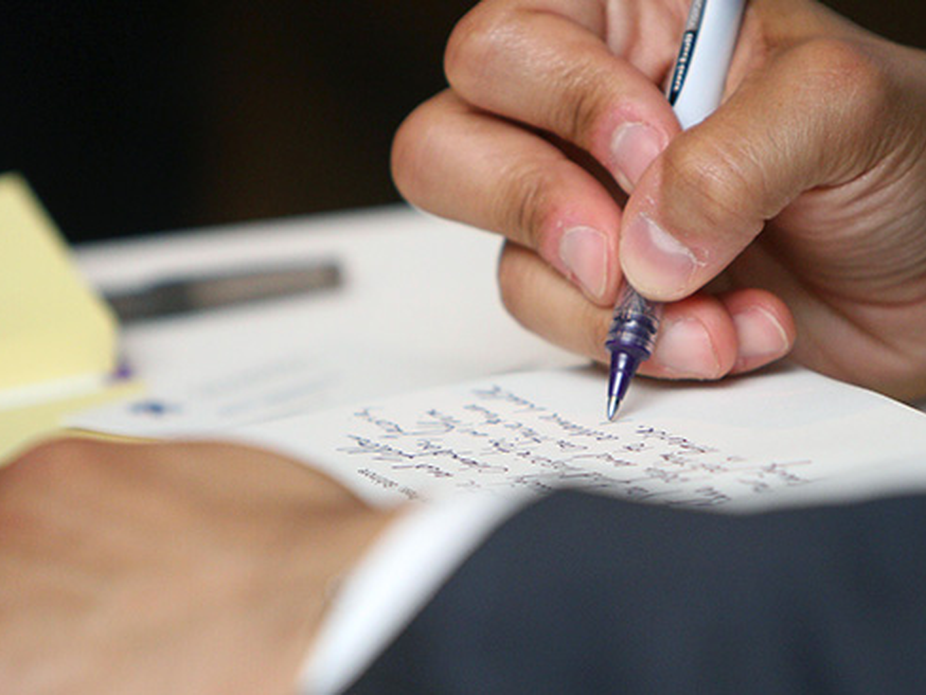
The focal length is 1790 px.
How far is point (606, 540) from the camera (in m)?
0.287
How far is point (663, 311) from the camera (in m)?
0.446
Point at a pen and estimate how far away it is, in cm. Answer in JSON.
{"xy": [222, 290], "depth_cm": 58.3}
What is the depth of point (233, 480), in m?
0.324
